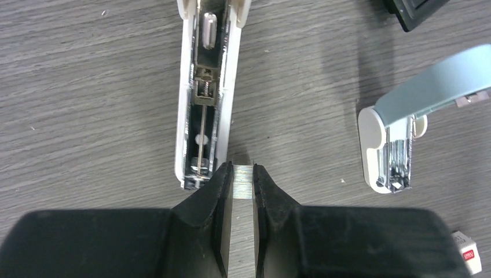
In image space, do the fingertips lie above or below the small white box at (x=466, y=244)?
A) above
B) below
A)
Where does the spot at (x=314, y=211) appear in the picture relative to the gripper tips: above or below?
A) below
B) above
A)
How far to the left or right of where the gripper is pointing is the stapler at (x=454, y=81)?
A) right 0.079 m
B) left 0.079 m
A)
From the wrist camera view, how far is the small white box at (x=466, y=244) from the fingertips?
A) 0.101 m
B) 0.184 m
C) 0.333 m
B)
